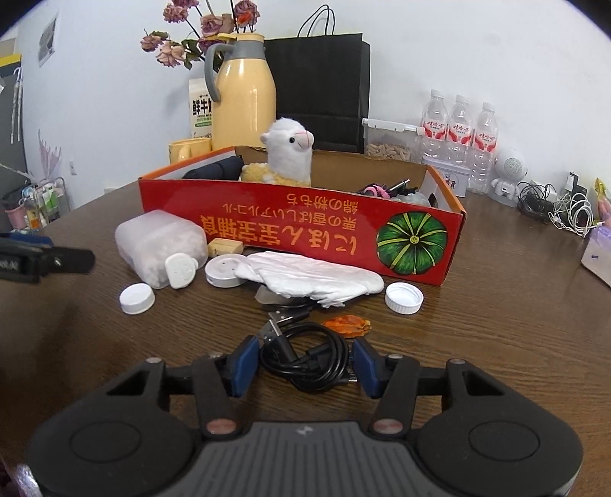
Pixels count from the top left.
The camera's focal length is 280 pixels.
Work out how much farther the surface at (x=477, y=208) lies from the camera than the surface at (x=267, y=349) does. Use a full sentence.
The extra depth of the surface at (x=477, y=208) over the surface at (x=267, y=349) is 32 cm.
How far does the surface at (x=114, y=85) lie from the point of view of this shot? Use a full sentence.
The surface at (x=114, y=85) has a depth from the camera of 79 cm.
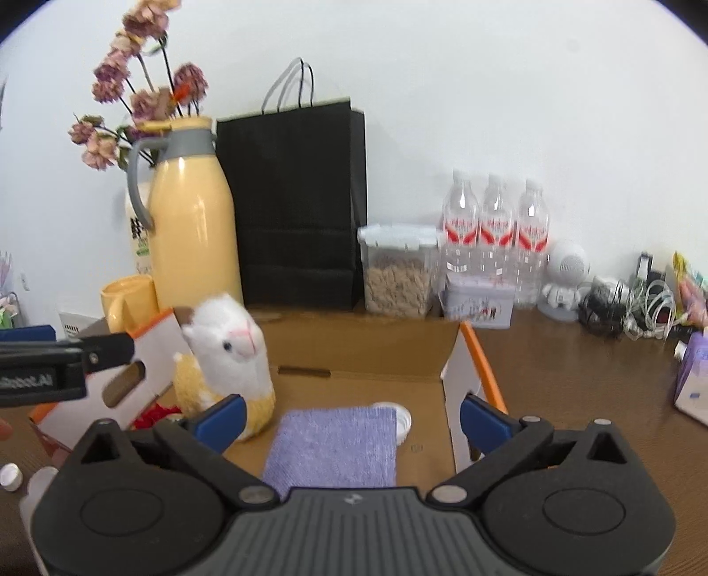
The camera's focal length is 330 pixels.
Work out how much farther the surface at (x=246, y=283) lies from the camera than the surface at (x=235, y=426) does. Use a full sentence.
The extra depth of the surface at (x=246, y=283) over the surface at (x=235, y=426) is 44 cm.
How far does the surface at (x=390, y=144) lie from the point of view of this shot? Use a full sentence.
The surface at (x=390, y=144) has a depth from the camera of 51 cm.
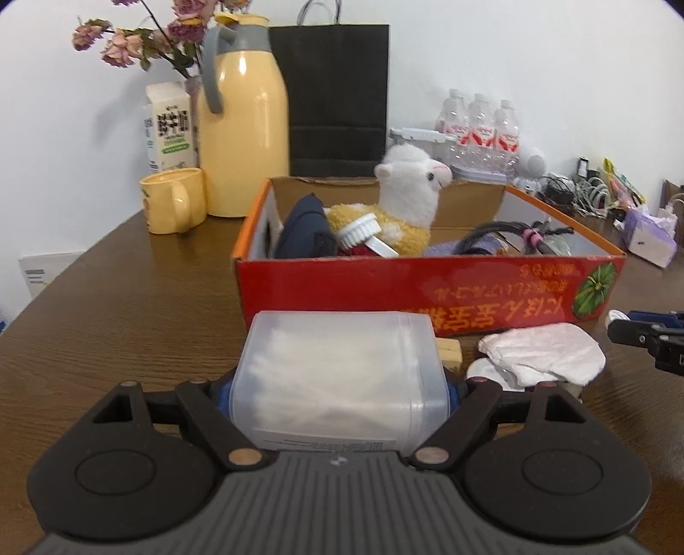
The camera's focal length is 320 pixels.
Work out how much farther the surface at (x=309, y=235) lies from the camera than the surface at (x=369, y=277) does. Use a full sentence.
The extra depth of the surface at (x=309, y=235) over the surface at (x=369, y=277) is 4 cm.
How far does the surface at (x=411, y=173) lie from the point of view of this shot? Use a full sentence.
The surface at (x=411, y=173) has a depth from the camera of 25 cm.
